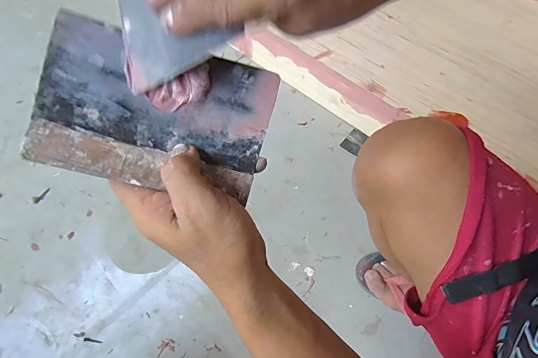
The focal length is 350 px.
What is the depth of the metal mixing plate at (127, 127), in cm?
22.7
